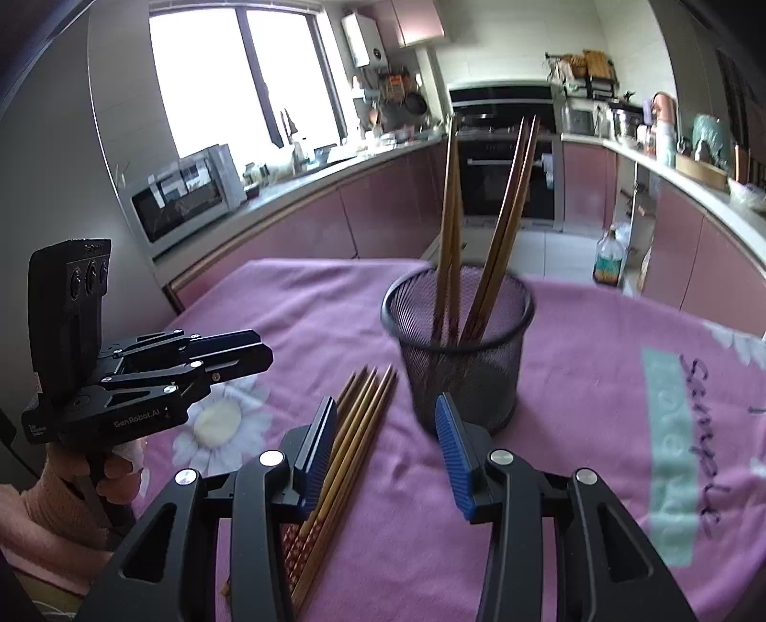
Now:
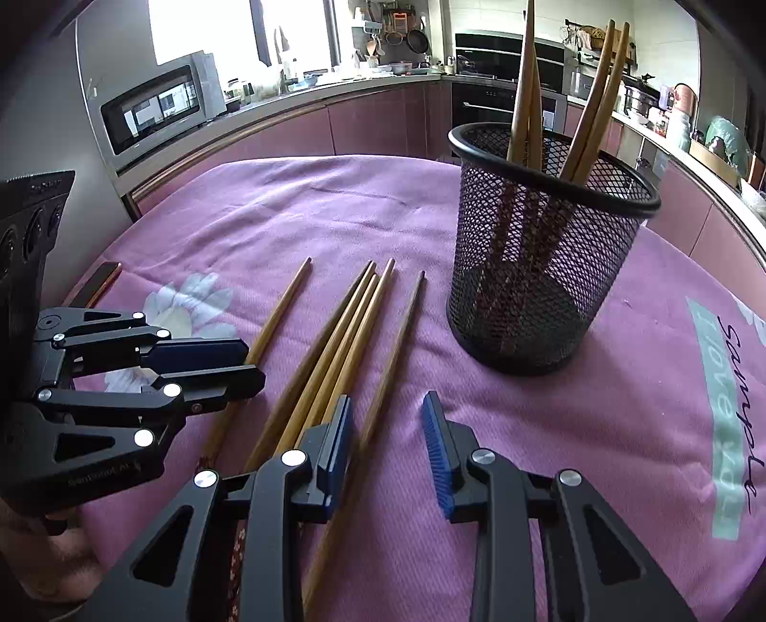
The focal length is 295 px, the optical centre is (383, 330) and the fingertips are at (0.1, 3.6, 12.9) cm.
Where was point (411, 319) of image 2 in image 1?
[383, 407]
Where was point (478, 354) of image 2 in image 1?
[428, 431]
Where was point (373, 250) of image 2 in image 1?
[367, 354]
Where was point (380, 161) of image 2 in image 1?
[375, 268]
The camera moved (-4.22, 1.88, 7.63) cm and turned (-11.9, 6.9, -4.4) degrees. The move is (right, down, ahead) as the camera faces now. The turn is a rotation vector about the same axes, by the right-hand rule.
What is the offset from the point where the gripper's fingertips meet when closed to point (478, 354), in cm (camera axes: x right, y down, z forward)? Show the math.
Same point in image 1: (428, 431)
Lens distortion: small
Corrected for the turn = (428, 431) rotated by (11.9, -6.9, 4.4) degrees = (386, 367)
Shift in x = 386 - 478 = -92 px
Pixels from centre = 386 - 383 = 3 px
Depth = (focal length × move right - pixels from centre × move ahead) / shift = (295 × (-4.22) - 3 × 7.63) / (-92) = (-1244.9 - 22.89) / (-92) = -1267.79 / (-92) = 13.8 cm
Right of the camera ≈ 4.6 cm
Down from the camera ≈ 1.1 cm
From the fingertips = (right, down, depth) - fingertips = (4.6, 1.1, 13.8) - (0.1, 3.6, 12.9) = (4.5, -2.5, 0.9) cm
Between the fingers? no
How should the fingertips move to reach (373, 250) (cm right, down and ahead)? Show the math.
Same point in image 1: (367, 354)
Lens distortion: small
Corrected for the turn = (367, 354) rotated by (11.9, -6.9, 4.4) degrees = (331, 290)
Shift in x = 331 - 373 = -42 px
Pixels from centre = 331 - 383 = -52 px
Depth = (focal length × move right - pixels from centre × move ahead) / shift = (295 × (-4.22) - (-52) × 7.63) / (-42) = (-1244.9 - (-396.76)) / (-42) = -848.14 / (-42) = 20.2 cm
Right of the camera ≈ -0.8 cm
Down from the camera ≈ -5.6 cm
From the fingertips = (right, down, depth) - fingertips = (-0.8, -5.6, 20.2) - (0.1, 3.6, 12.9) = (-0.9, -9.2, 7.3) cm
Between the fingers? no
